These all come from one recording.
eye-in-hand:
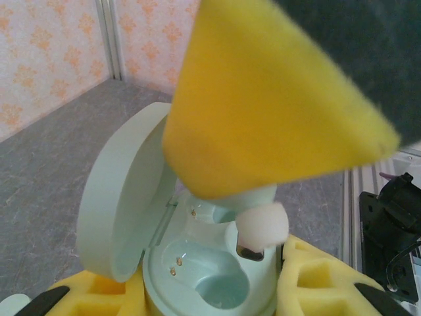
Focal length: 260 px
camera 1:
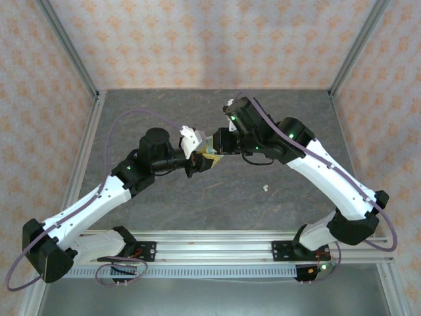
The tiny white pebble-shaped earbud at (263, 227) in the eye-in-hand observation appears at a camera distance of 6.0 cm.
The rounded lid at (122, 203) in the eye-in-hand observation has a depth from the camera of 5.1 cm.
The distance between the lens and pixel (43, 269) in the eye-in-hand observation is 36.6 cm.
